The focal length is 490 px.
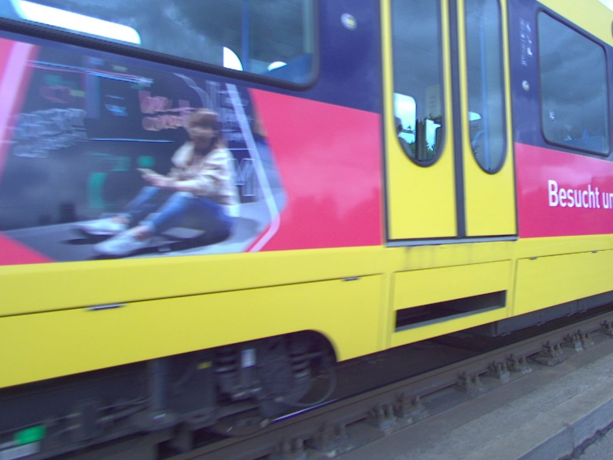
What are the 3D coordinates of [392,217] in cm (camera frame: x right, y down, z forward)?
(48, -7, 272)

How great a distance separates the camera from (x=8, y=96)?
1597 mm

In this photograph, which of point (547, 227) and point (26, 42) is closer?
point (26, 42)

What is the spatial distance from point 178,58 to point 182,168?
423 mm

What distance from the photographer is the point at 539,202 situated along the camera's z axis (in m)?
3.75

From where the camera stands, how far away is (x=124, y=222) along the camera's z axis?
183 cm

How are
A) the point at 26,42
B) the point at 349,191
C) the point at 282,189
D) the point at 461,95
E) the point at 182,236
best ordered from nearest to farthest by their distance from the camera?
the point at 26,42 → the point at 182,236 → the point at 282,189 → the point at 349,191 → the point at 461,95

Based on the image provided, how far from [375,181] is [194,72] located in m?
1.14

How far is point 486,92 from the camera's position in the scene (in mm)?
3646

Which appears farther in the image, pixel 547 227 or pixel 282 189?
pixel 547 227

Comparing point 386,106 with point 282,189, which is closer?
point 282,189

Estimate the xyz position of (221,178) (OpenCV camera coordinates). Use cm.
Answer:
(-36, -21, 209)

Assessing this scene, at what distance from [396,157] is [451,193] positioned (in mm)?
558

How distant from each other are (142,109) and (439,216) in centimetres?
186

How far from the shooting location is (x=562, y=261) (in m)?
4.03

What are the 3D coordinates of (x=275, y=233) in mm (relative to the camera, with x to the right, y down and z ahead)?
(-143, 16, 2283)

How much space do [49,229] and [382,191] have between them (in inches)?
65.1

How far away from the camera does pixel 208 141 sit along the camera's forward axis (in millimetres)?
2052

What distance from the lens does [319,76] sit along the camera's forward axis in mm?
2405

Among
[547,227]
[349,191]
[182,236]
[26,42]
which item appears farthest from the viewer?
[547,227]

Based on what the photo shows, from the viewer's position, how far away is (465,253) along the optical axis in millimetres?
3142

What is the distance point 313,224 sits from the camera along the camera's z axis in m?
2.42

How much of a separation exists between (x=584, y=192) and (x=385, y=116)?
2.65 m
